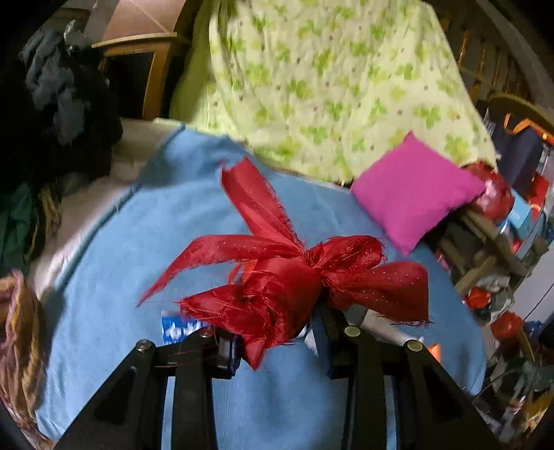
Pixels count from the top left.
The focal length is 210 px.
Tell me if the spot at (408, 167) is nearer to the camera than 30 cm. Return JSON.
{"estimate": false}

